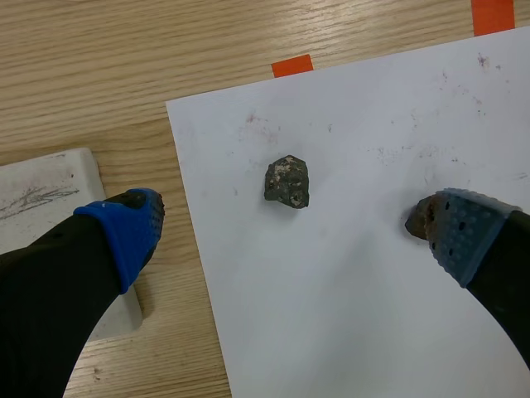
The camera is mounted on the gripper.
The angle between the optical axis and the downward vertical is 7°.
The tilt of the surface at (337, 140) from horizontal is 0°.
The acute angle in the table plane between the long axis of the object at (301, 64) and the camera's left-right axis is 14°.
